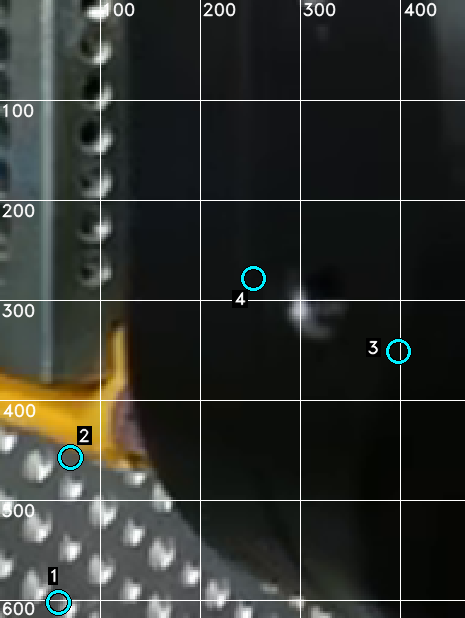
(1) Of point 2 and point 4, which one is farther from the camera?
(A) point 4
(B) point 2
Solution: (B) point 2
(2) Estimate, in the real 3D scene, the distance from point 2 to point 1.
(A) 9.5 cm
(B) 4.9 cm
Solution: (B) 4.9 cm
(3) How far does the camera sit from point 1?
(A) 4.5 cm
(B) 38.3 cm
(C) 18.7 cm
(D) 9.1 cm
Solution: (B) 38.3 cm
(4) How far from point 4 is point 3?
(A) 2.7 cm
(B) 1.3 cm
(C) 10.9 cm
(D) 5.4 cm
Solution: (B) 1.3 cm
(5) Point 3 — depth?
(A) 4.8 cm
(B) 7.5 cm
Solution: (B) 7.5 cm
